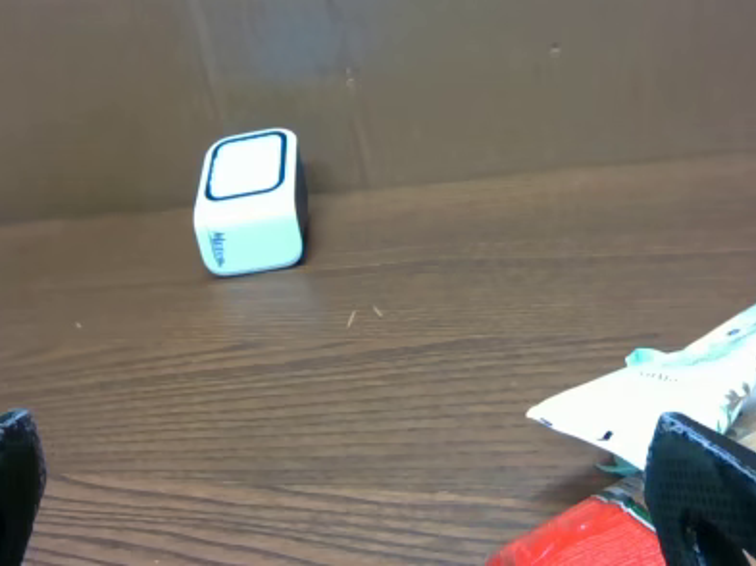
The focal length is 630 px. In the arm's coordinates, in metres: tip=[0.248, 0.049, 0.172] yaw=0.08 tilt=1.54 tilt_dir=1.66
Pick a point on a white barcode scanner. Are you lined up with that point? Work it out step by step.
White barcode scanner: pixel (251, 212)
Spot straight below the gripper: below the image
Gap right in the image: about -0.106 m
Gap up in the image: about 0.395 m
Image right, in the arm's axes = (cos(yaw), sin(yaw)) = (cos(0.08), sin(0.08)) = (0.997, 0.080)
Image up, in the arm's axes = (-sin(yaw), cos(yaw)) = (-0.080, 0.997)
Move = gap right * image right + gap up * image up = -0.106 * (0.997, 0.080) + 0.395 * (-0.080, 0.997) = (-0.137, 0.385) m
Target = tip + move = (0.248, 0.049) + (-0.137, 0.385) = (0.111, 0.434) m
Length of the move = sqrt((-0.137)^2 + 0.385^2) = 0.409 m
Lined up (within 0.02 m)? 0.409 >= 0.02, so no
